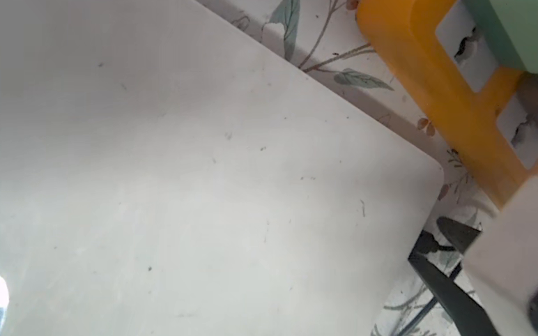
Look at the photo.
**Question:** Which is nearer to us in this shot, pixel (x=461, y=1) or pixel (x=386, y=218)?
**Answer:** Pixel (x=461, y=1).

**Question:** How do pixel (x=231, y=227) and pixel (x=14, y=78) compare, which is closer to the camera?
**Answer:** Pixel (x=14, y=78).

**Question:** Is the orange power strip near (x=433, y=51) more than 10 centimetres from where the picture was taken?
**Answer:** Yep.

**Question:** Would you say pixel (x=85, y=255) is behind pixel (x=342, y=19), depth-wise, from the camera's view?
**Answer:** Nope.

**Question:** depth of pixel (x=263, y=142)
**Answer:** 15.4 centimetres.

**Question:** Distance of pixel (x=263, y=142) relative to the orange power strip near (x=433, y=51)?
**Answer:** 6.7 centimetres.

